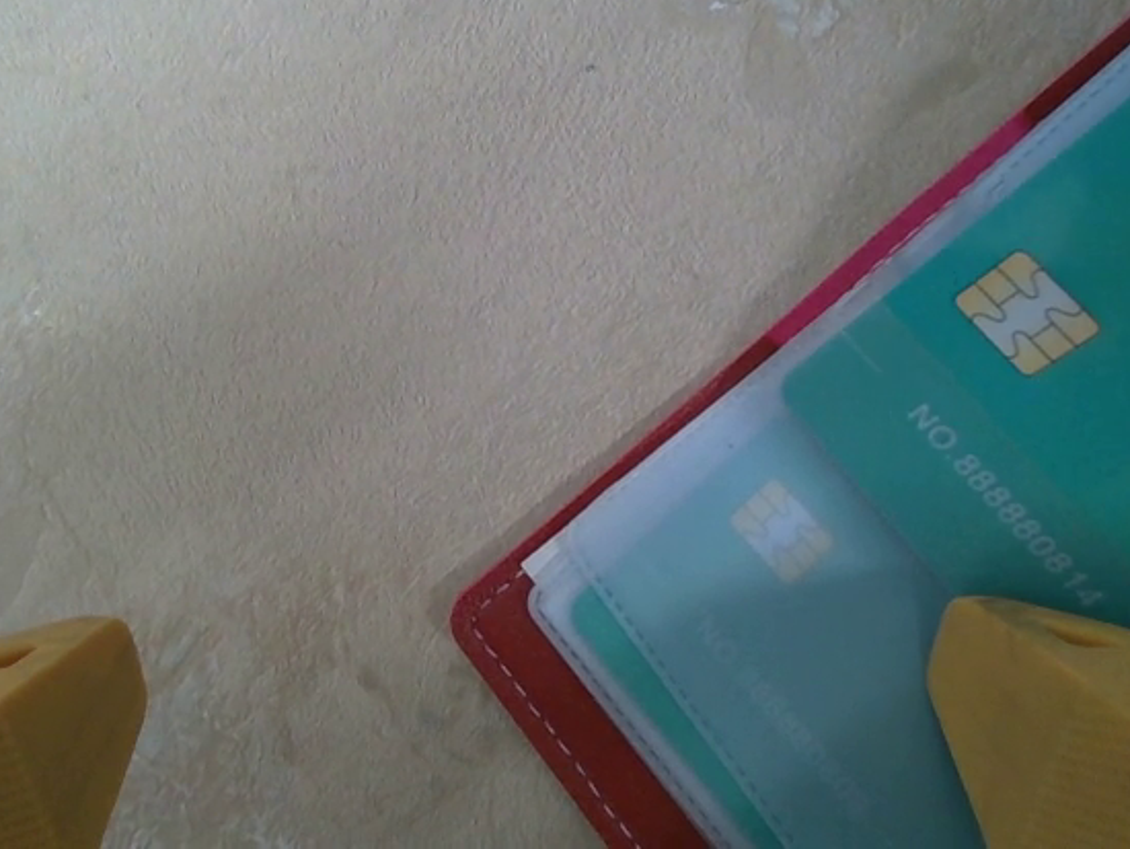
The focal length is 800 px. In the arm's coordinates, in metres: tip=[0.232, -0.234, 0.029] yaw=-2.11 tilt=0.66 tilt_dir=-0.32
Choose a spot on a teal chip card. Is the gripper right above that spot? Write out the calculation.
Teal chip card: pixel (1026, 395)
Where the gripper would land: (543, 628)
Offset right in the picture ≈ 0.057 m
Offset up in the picture ≈ 0.029 m
Picture right, in the arm's axes = (cos(yaw), sin(yaw)) = (cos(-2.11), sin(-2.11)) = (-0.513, -0.858)
Picture up, in the arm's axes = (-sin(yaw), cos(yaw)) = (0.858, -0.513)
Move = offset right × picture right + offset up × picture up = 0.057 × (-0.513, -0.858) + 0.029 × (0.858, -0.513) = (-0.004, -0.064) m
Target = tip + move = (0.232, -0.234) + (-0.004, -0.064) = (0.228, -0.298) m
Distance to move = √((-0.004)² + (-0.064)²) = 0.064 m
Lined up (within 0.02 m)? 0.064 ≥ 0.02, so no
